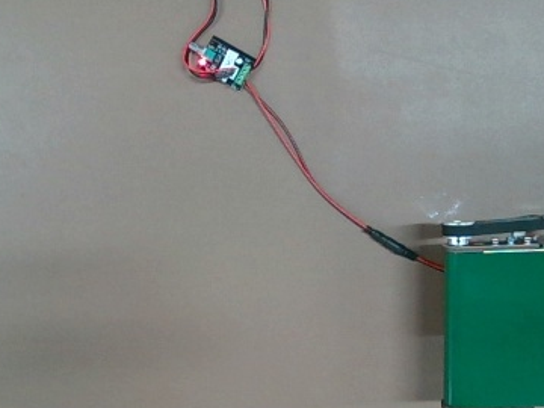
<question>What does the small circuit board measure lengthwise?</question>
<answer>About 5.2 cm.</answer>
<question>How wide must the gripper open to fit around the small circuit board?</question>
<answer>The small circuit board: about 3.6 cm.</answer>
